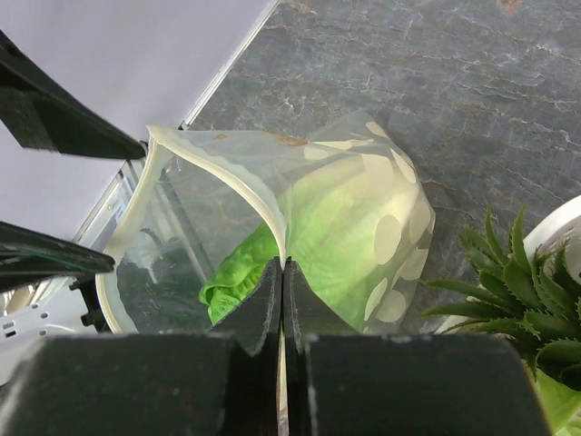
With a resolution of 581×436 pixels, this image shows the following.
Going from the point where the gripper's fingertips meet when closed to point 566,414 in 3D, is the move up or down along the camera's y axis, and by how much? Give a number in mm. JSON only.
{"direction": "down", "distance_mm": 64}

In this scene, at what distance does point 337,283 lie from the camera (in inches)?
8.33

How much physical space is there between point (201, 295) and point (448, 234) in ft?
0.739

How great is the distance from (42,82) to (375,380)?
227 millimetres

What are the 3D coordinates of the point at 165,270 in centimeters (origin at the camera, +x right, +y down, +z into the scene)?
(-7.9, 3.3, 22.6)

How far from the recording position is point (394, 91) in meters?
0.372

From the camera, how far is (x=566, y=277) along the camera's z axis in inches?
8.03

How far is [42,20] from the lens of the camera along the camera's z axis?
43.3 centimetres

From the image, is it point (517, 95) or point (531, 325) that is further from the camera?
point (517, 95)

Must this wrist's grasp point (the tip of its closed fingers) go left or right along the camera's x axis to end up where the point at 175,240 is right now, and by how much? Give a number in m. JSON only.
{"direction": "left", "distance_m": 0.068}

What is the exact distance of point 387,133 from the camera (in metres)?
0.370

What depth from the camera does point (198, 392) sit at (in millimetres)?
30

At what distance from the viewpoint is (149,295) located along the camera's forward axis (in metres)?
0.224

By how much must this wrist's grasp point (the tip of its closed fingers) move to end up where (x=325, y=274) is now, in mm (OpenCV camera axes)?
(23, 12, 58)

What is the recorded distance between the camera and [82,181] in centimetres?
63.9

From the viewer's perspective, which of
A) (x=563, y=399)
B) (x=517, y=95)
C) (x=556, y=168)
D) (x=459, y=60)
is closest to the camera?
(x=563, y=399)

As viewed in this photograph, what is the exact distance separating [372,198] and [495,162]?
16.8cm

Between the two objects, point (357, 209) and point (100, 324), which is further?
point (100, 324)

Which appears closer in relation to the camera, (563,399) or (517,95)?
(563,399)

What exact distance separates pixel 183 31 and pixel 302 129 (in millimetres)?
264

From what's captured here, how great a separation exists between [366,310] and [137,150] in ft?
0.584

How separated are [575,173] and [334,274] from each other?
0.725 feet

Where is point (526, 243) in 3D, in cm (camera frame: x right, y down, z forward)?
(14.6, 1.5, 21.5)

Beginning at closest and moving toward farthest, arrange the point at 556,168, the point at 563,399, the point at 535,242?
the point at 563,399 → the point at 535,242 → the point at 556,168

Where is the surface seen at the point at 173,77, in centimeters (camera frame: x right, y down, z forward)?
(-18.9, -23.1, 57.8)

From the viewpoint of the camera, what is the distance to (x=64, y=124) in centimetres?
20.3

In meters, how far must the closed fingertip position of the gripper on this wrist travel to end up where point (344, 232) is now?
0.066
